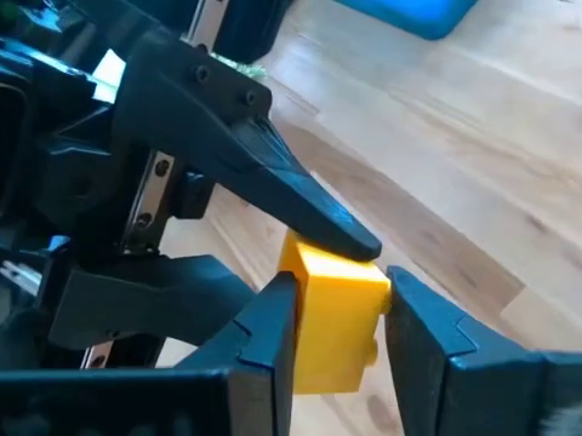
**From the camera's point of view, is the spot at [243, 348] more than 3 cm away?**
Yes

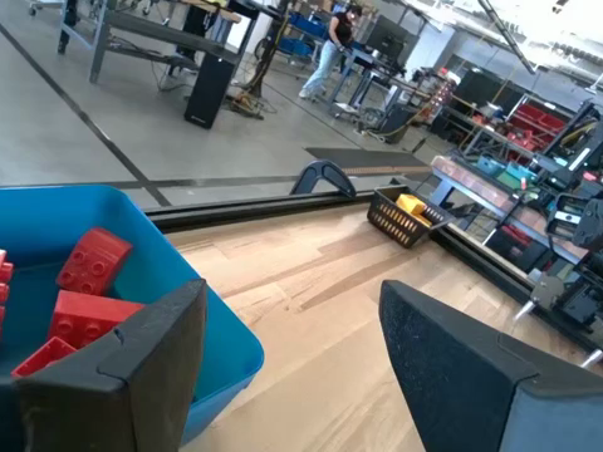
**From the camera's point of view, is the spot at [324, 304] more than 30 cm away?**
Yes

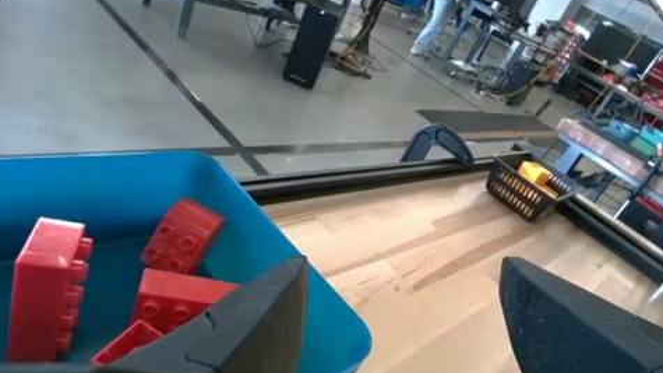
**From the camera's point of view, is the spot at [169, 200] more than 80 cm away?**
No

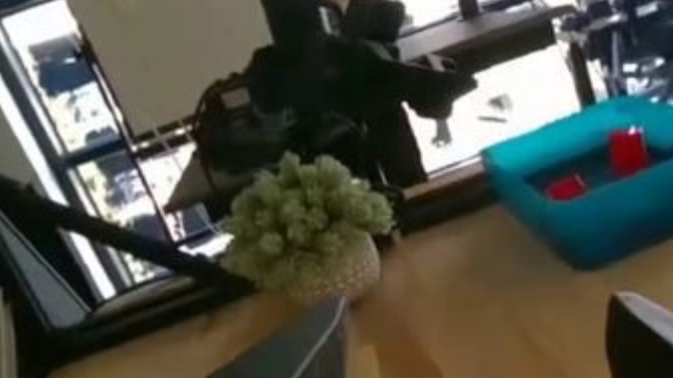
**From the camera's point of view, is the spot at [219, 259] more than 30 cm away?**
Yes

